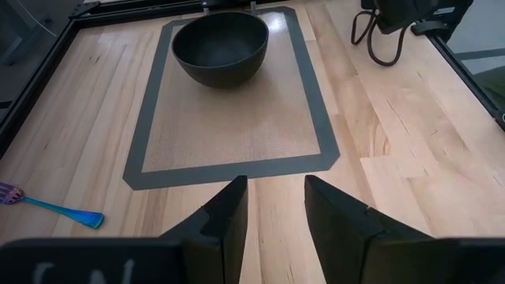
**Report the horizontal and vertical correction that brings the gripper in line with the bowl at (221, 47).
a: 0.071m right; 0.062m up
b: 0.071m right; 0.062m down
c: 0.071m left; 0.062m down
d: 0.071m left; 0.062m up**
d: 0.071m left; 0.062m up

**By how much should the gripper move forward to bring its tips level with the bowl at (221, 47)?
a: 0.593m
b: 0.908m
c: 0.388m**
c: 0.388m

